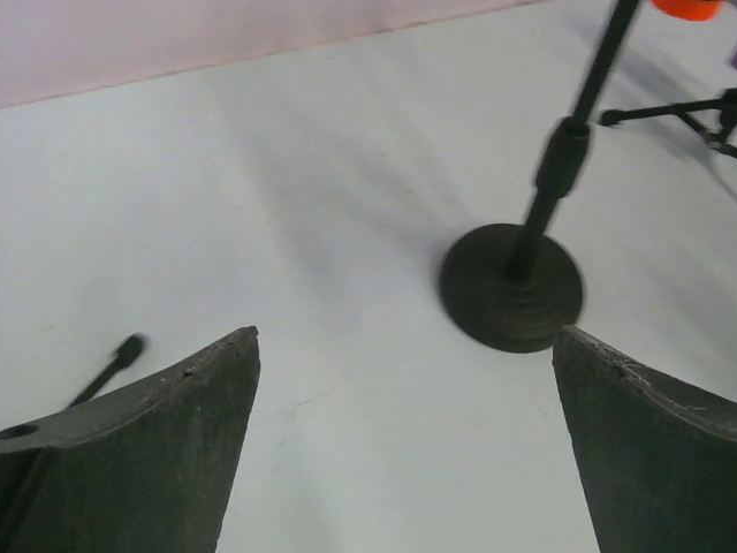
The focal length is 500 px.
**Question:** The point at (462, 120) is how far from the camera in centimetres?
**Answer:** 48.9 cm

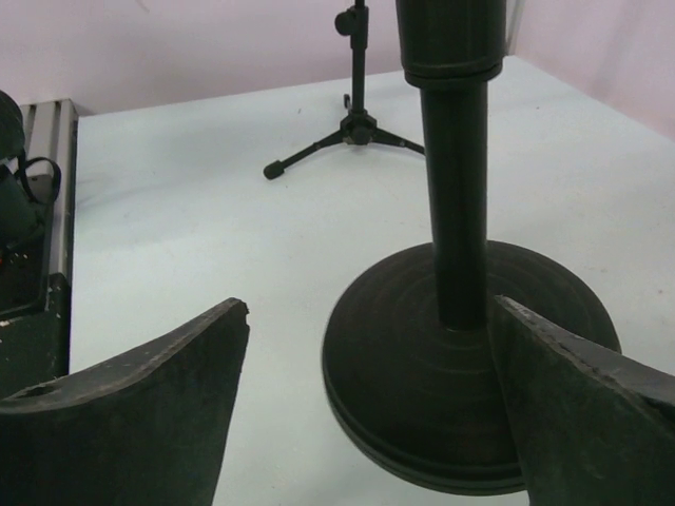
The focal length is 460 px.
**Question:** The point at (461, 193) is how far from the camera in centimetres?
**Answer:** 12.4 cm

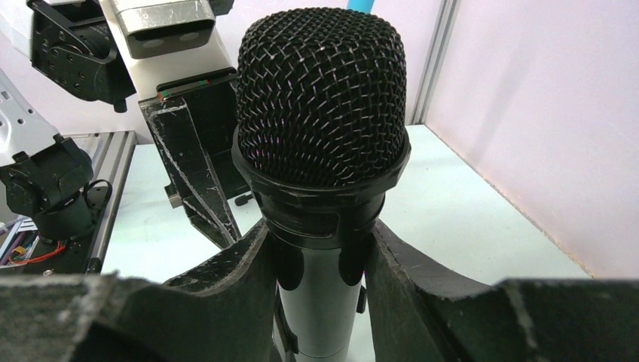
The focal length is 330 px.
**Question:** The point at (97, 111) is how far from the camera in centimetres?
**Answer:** 68.0 cm

